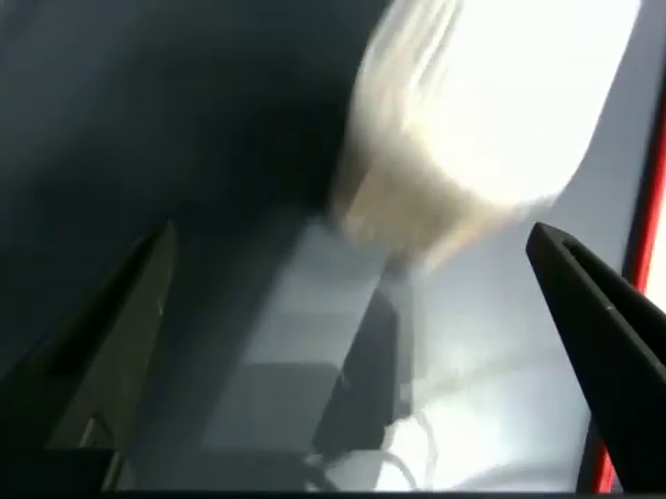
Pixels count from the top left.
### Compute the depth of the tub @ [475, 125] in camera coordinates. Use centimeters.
10.8 cm.

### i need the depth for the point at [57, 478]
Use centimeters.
5.9 cm.

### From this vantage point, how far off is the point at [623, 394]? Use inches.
3.5 in.

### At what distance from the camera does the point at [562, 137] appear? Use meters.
0.114 m.

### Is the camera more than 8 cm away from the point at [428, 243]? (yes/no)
Yes.

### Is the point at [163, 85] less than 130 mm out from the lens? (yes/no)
No.

